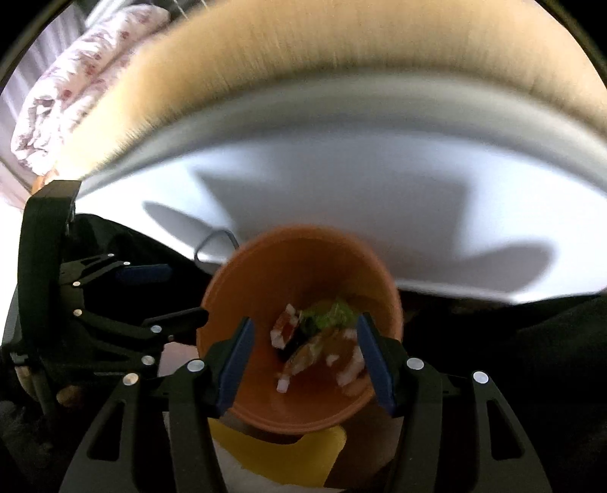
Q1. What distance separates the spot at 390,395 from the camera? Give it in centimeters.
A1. 6.4 cm

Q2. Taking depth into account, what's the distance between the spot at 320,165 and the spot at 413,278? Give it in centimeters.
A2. 25.8 cm

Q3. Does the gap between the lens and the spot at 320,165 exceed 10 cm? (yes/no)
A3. yes

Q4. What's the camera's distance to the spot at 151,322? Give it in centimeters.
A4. 12.2 cm

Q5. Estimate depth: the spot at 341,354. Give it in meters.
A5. 0.364 m

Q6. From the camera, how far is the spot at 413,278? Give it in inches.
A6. 13.7 in

